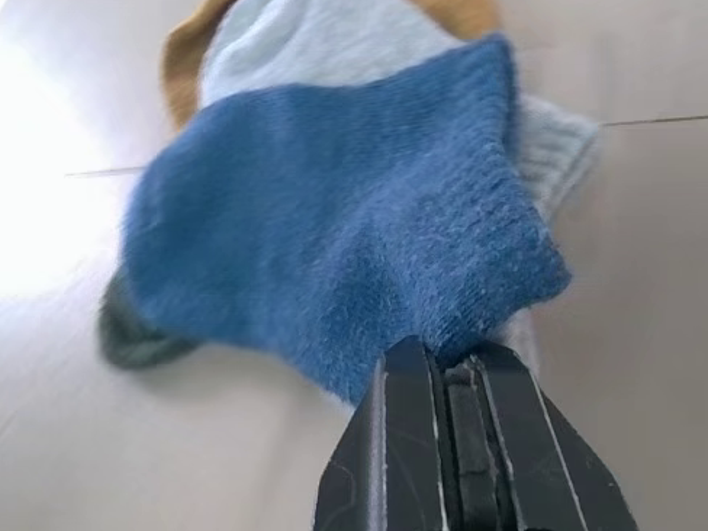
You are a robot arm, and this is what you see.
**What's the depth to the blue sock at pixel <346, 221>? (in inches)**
approximately 5.4 inches

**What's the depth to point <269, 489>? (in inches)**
approximately 6.7 inches

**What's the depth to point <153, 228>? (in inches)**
approximately 6.5 inches

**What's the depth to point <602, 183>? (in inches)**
approximately 5.8 inches

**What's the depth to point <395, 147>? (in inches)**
approximately 5.5 inches

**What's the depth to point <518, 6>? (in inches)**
approximately 7.6 inches

